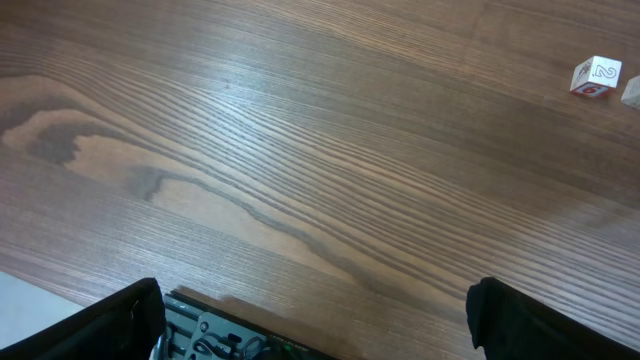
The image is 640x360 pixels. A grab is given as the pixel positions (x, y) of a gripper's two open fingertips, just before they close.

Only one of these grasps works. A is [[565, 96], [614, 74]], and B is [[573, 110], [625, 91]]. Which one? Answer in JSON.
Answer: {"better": "A", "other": "slips"}

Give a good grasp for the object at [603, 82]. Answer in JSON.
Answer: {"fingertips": [[557, 76], [617, 87]]}

